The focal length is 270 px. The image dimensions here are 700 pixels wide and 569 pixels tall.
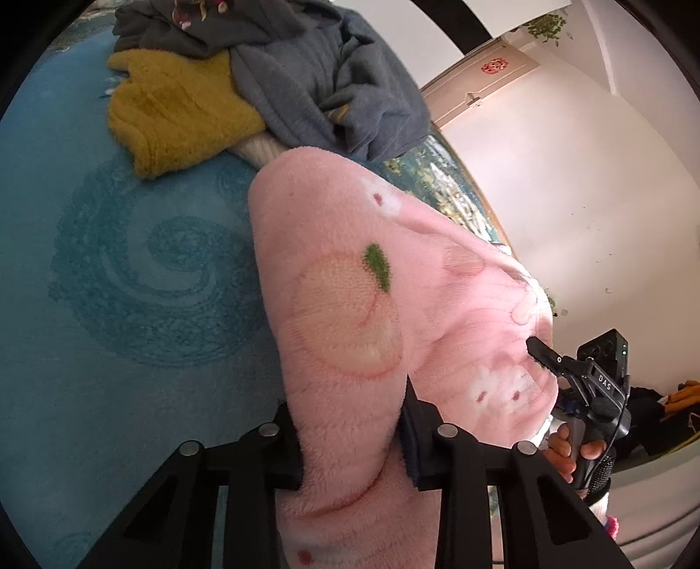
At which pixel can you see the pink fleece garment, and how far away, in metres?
(350,333), 0.090 metres

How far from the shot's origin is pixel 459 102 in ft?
7.24

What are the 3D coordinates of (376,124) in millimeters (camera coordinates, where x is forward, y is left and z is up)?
(168, -17, 139)

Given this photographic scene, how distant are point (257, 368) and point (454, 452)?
0.11m

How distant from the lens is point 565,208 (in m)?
1.60

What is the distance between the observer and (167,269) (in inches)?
5.02

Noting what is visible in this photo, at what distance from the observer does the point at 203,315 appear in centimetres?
13.2

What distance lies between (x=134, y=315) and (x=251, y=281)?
7.8 centimetres

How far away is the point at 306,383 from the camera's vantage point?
0.08 metres

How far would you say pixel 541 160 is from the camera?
1.70 m

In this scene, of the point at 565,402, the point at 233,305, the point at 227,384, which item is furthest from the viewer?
the point at 565,402

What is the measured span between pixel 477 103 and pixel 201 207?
323.6 centimetres

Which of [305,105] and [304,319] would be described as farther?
[305,105]

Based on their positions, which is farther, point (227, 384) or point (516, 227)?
point (516, 227)

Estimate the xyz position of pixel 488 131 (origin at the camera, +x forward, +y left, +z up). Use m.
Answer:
(2.041, -1.366, 1.794)

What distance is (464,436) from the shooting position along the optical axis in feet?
0.23

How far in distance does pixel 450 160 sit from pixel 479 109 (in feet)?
6.90

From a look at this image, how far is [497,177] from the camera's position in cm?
204.1
